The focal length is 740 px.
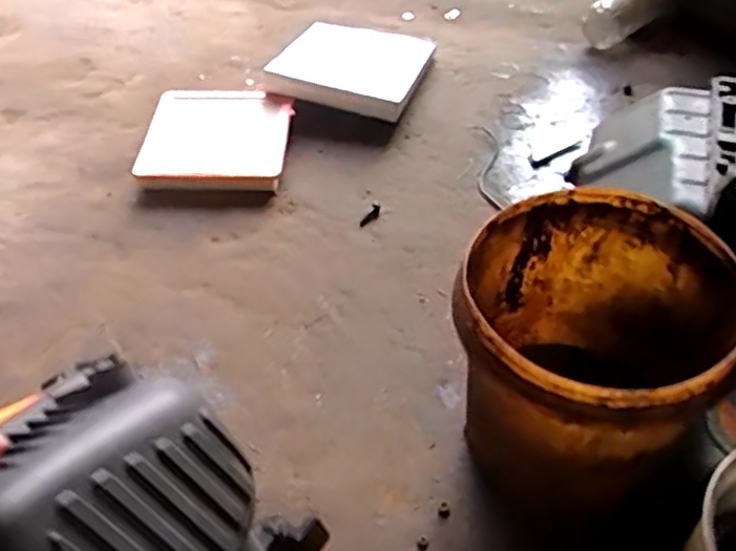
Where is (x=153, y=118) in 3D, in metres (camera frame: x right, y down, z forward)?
(-0.387, -0.284, 1.336)

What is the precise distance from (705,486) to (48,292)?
898 mm

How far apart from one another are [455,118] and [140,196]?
1.930 ft

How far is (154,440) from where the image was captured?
464 mm

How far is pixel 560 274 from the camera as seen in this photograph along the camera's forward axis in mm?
869

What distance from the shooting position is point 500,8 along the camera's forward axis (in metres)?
1.682

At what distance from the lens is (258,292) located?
1.071m

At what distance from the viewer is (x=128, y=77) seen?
1.463m

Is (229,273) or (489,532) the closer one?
(489,532)

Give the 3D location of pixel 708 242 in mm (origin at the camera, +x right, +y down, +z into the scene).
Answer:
(336, -32, 742)

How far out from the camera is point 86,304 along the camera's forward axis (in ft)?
3.496

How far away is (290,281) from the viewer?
3.571 feet

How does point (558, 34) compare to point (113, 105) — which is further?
point (558, 34)

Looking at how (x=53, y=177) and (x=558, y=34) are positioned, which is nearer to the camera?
(x=53, y=177)

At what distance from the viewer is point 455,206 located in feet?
3.972

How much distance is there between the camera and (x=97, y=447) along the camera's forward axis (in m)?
0.434

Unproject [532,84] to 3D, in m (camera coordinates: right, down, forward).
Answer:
(0.319, -0.369, 1.450)

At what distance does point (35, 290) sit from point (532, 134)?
2.838 feet

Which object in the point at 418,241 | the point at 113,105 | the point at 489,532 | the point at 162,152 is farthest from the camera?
the point at 113,105

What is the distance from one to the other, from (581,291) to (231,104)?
0.751 m

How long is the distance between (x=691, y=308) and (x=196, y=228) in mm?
732

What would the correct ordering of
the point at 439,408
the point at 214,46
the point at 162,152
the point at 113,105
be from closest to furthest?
the point at 439,408
the point at 162,152
the point at 113,105
the point at 214,46

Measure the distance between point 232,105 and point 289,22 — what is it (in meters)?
0.432
